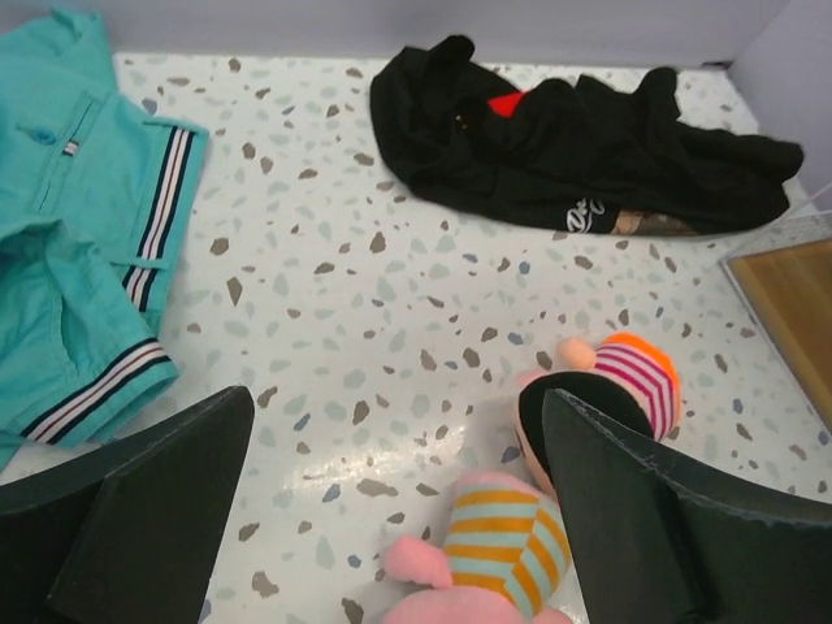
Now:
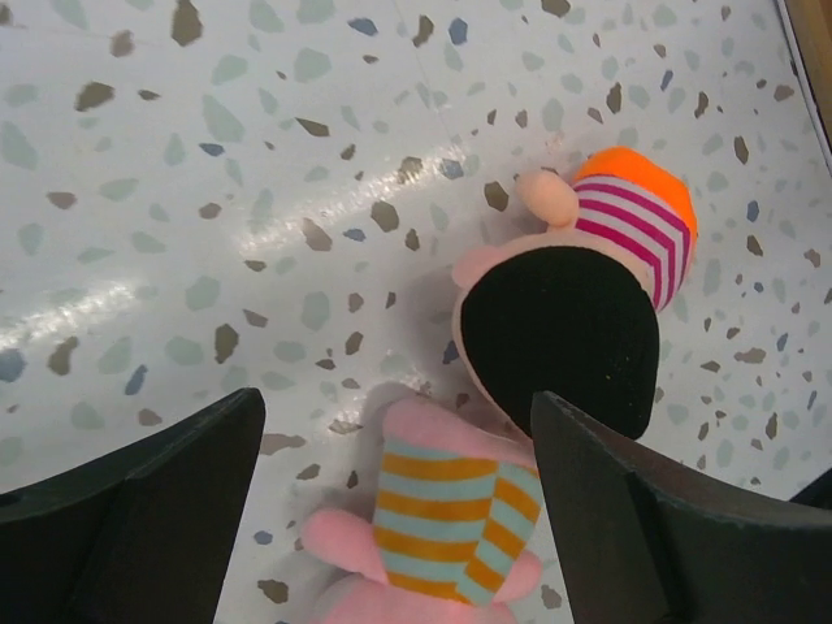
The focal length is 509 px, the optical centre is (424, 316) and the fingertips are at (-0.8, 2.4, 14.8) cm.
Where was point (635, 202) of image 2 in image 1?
[634, 356]
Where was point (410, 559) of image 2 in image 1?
[471, 561]
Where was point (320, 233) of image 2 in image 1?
[430, 359]
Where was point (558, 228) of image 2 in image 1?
[583, 368]
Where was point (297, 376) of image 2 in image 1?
[400, 445]
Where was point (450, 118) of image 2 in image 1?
[516, 311]
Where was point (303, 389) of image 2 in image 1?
[403, 455]
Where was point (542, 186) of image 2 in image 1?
[573, 344]
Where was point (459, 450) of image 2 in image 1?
[512, 486]
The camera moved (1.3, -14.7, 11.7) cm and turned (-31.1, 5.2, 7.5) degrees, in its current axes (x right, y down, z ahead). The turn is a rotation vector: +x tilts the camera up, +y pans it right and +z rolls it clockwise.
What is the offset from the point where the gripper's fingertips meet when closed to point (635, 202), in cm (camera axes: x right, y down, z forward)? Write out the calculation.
Same point in image 1: (634, 356)
Lens distortion: small
Without the rotation = (634, 356) rotated by (31.1, -5.2, -7.5) degrees = (588, 36)
Shift in y = 36 - 202 = -166 px
Pixels from centre = 36 - 316 = -280 px
Depth = (focal length * move down - pixels from centre * move ahead) / shift = (509 * (-14.7) - (-280) * 11.7) / (-166) = (-7482.3 - (-3276)) / (-166) = -4206.3 / (-166) = 25.3 cm
Right of the camera = (x - centre x) * depth / focal length = (635 - 424) * 25.3 / 509 = 10.5 cm
Down from the camera = (y - centre y) * depth / focal length = (202 - 316) * 25.3 / 509 = -5.7 cm
From the fingertips = (right, down, depth) - fingertips = (10.5, -5.7, 25.3) - (-0.8, 2.4, 14.8) = (11.3, -8.1, 10.5) cm
Between the fingers? no
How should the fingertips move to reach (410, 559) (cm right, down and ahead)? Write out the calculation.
Same point in image 1: (471, 561)
Lens distortion: small
Without the rotation = (471, 561) rotated by (31.1, -5.2, -7.5) degrees = (433, 264)
Shift in y = 264 - 559 = -295 px
Pixels from centre = 264 - 316 = -52 px
Depth = (focal length * move down - pixels from centre * move ahead) / shift = (509 * (-14.7) - (-52) * 11.7) / (-295) = (-7482.3 - (-608.4)) / (-295) = -6873.9 / (-295) = 23.3 cm
Right of the camera ~ -0.7 cm
Down from the camera ~ 11.3 cm
From the fingertips = (right, down, depth) - fingertips = (-0.7, 11.3, 23.3) - (-0.8, 2.4, 14.8) = (0.1, 8.9, 8.5) cm
Between the fingers? no
